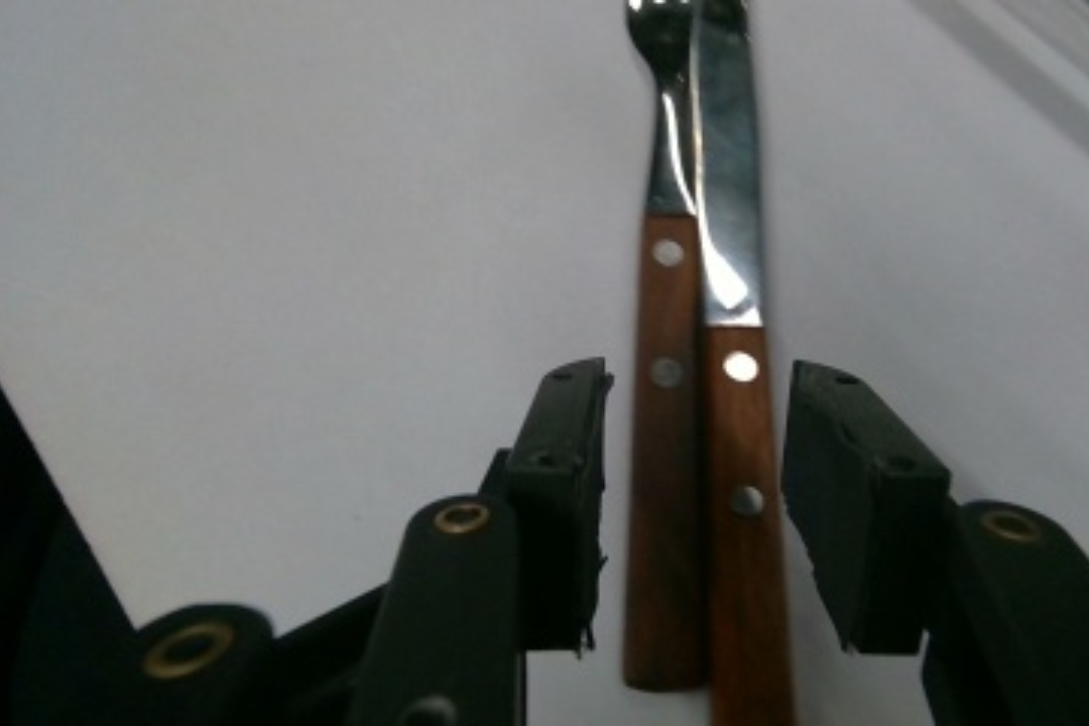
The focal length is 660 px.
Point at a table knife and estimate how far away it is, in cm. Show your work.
Position in the image: (733, 455)
Opposite edges: (700, 365), (767, 361)
Size in pixels = sqrt((767 - 700)**2 + (365 - 361)**2) = 67 px
Actual size ~ 1.4 cm
Distance = focal length * actual size / size in pixels = 660 * 1.4 / 67 = 13.8 cm
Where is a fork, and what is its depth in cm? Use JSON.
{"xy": [667, 455], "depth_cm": 13.7}
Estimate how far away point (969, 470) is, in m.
0.135
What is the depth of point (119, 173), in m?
0.172
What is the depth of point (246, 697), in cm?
5.1
